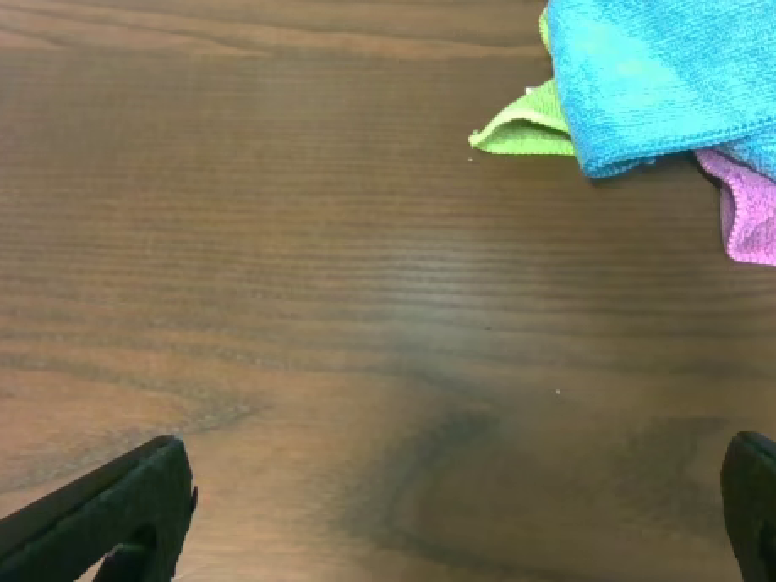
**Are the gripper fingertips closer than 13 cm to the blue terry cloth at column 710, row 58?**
nope

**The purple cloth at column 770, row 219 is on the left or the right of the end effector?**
right

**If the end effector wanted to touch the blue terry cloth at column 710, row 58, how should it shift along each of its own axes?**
right 10.0 cm, up 6.0 cm and forward 15.4 cm

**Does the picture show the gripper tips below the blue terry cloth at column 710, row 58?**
yep

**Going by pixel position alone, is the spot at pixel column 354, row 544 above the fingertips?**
nope

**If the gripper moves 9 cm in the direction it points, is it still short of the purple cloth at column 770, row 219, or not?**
yep

